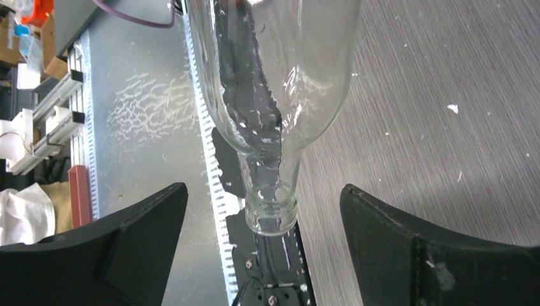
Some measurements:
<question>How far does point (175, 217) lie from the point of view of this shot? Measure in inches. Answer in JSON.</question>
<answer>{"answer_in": 5.3}</answer>
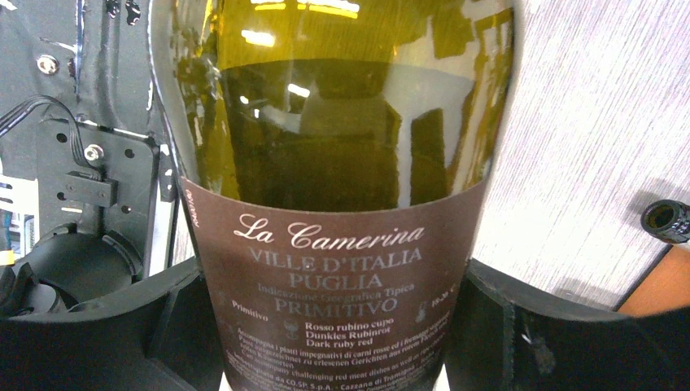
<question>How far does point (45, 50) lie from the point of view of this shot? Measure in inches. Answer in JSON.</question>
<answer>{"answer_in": 8.1}</answer>
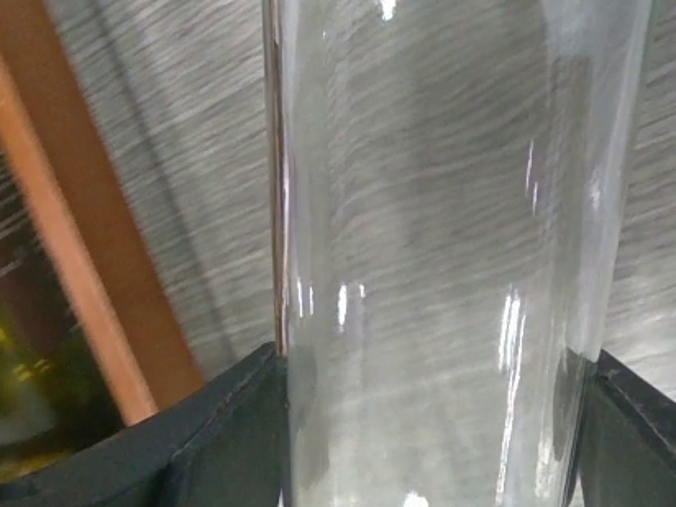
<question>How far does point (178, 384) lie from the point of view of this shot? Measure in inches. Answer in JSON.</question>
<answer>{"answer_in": 8.2}</answer>
